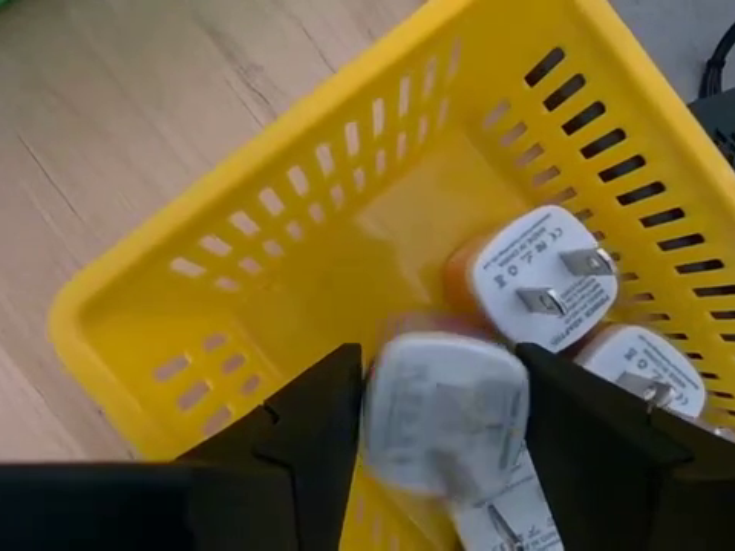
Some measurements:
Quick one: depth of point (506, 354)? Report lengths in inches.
About 3.6 in.
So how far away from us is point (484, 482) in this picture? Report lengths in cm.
About 9.1 cm.
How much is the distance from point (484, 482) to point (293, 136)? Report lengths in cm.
About 7.1 cm.
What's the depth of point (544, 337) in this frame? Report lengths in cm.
About 11.0 cm.
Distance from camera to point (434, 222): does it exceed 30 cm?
No.
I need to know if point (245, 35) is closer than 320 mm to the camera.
Yes.
